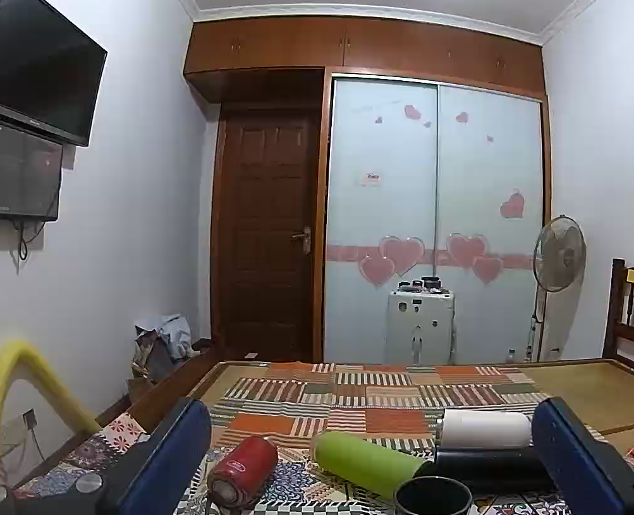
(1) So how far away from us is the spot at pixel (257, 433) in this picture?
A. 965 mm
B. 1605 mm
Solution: A. 965 mm
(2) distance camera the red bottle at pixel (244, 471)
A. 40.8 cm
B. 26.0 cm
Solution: A. 40.8 cm
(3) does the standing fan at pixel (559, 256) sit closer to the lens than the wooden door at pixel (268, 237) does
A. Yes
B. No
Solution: A. Yes
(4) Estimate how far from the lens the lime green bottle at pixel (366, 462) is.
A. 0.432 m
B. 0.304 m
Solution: A. 0.432 m
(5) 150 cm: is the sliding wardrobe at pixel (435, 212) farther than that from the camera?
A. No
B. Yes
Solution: B. Yes
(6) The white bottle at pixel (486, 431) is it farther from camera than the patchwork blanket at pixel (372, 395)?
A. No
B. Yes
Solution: A. No
